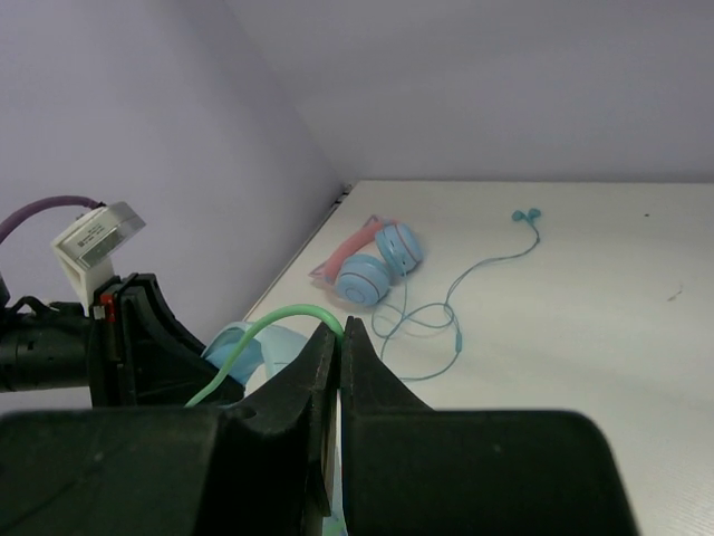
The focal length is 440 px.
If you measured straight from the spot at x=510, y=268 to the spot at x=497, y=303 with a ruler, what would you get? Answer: 62 millimetres.
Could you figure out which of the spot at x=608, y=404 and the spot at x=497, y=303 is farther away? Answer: The spot at x=497, y=303.
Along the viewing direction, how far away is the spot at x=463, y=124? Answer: 721 millimetres.
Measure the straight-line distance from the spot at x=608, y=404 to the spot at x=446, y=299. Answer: 253 millimetres.
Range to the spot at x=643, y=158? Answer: 591 millimetres.
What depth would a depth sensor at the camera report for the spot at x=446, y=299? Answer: 642 millimetres.
